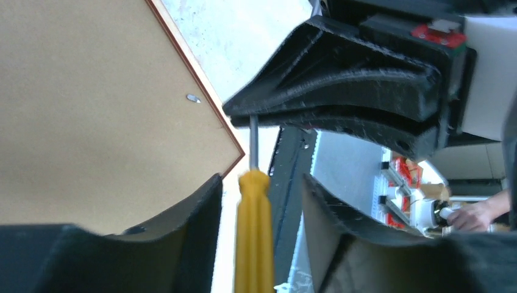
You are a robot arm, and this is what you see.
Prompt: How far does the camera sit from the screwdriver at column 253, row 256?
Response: The camera is separated from the screwdriver at column 253, row 256 by 10.6 cm.

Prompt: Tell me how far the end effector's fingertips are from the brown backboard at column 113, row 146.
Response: The gap from the gripper tips to the brown backboard at column 113, row 146 is around 22.7 cm.

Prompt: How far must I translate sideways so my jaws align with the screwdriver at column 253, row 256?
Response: The lateral shift required before the jaws line up with the screwdriver at column 253, row 256 is 0.3 cm left.

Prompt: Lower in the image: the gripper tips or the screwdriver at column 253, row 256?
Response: In the image, the screwdriver at column 253, row 256 appears lower than the gripper tips.

